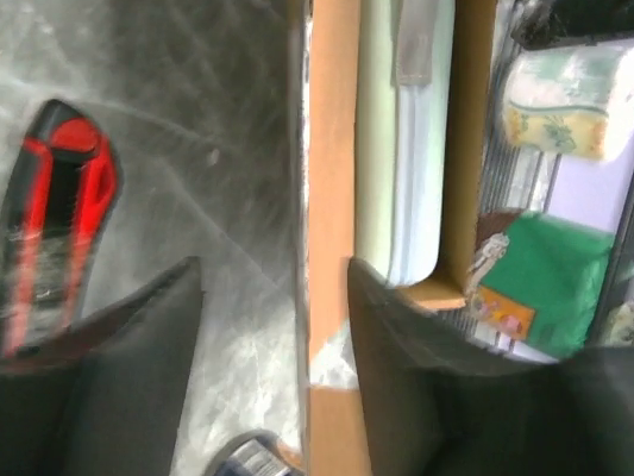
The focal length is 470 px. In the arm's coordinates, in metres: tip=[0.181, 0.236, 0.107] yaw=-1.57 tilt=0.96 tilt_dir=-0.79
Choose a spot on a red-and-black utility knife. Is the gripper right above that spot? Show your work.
Red-and-black utility knife: at (50, 232)
Spot straight below the gripper: (127, 210)
Gap right in the image ≈ -0.039 m
Gap up in the image ≈ 0.001 m
Image right, in the arm's axes = (cos(yaw), sin(yaw)) = (cos(-1.57), sin(-1.57)) = (0.001, -1.000)
Image up, in the arm's axes = (-sin(yaw), cos(yaw)) = (1.000, 0.001)
Move = gap right · image right + gap up · image up = -0.039 · (0.001, -1.000) + 0.001 · (1.000, 0.001) = (0.001, 0.039) m
Goal = tip + move = (0.181, 0.236) + (0.001, 0.039) = (0.182, 0.275) m
Length of the move = √(0.001² + 0.039²) = 0.039 m
Lined up (within 0.02 m)? 0.039 ≥ 0.02, so no
